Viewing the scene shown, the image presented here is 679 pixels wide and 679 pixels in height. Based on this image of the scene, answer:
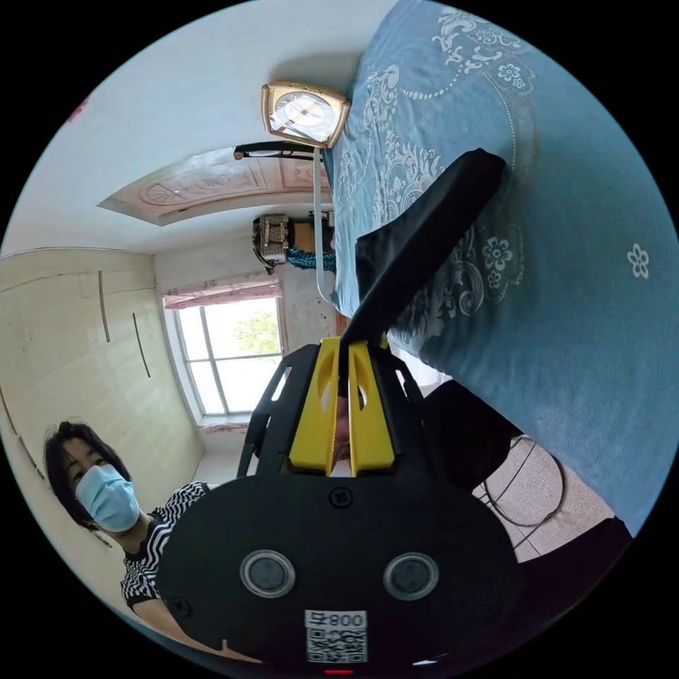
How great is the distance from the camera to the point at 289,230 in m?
2.025

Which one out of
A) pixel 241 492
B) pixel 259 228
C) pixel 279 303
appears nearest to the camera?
pixel 241 492

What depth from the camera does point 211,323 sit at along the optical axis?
3.048 m

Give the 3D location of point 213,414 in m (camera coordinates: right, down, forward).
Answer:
(-2.774, 1.443, 3.624)

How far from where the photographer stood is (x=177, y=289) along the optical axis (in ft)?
8.312

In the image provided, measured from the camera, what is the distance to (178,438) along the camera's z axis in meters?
2.736

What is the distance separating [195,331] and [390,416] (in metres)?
4.023

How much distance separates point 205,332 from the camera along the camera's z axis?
10.084 feet

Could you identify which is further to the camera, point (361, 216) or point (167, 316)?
point (167, 316)

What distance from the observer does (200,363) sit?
128.67 inches

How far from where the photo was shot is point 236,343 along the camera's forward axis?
326.4 cm

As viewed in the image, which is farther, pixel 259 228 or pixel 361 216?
pixel 259 228

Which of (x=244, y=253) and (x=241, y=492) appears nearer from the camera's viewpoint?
(x=241, y=492)

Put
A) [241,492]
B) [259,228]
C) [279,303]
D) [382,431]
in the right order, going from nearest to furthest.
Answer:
[241,492]
[382,431]
[259,228]
[279,303]

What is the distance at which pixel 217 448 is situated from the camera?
3.601m

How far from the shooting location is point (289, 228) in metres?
2.008

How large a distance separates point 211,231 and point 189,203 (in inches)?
29.67

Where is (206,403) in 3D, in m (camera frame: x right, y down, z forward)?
(-2.887, 1.183, 3.559)

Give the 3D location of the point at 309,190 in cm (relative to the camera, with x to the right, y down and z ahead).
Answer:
(-32.3, -153.0, 157.2)

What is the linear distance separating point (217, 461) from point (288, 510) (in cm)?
490.3

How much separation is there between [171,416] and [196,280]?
2.455 metres

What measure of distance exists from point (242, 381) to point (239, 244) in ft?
8.053

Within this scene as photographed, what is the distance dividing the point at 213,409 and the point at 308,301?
3087mm
